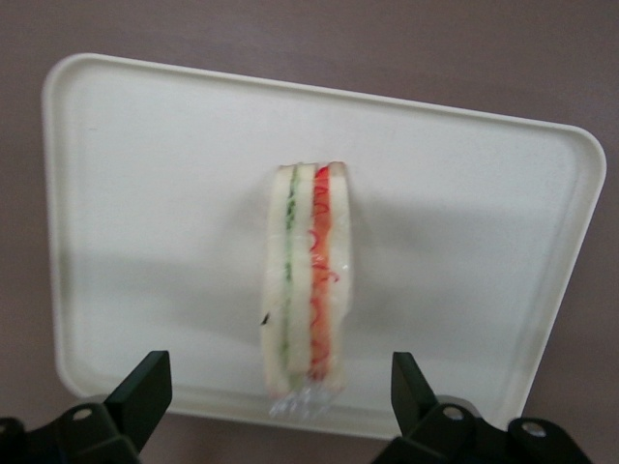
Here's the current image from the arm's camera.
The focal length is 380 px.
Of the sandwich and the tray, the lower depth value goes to the sandwich.
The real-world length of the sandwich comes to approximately 148 millimeters.
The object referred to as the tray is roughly 386 millimeters long.
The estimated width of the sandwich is 52 millimeters.
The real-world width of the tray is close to 273 millimeters.
